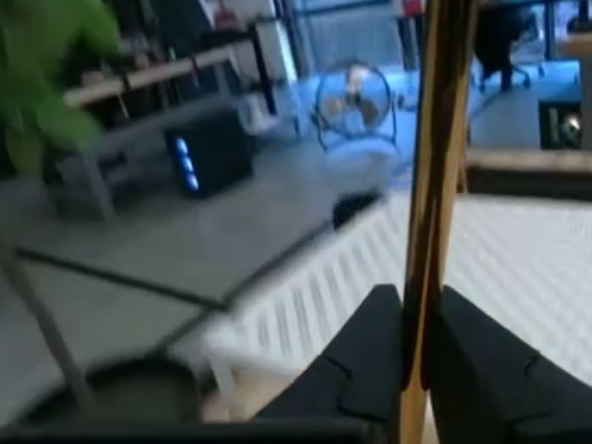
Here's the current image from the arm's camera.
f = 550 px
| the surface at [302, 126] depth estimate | 465.7 cm |
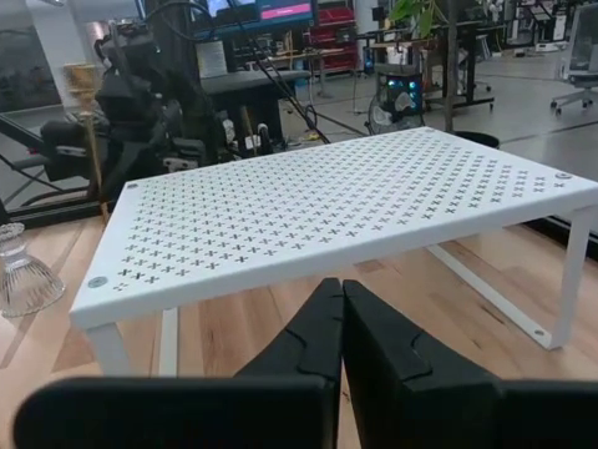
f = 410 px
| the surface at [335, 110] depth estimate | 385.6 cm |
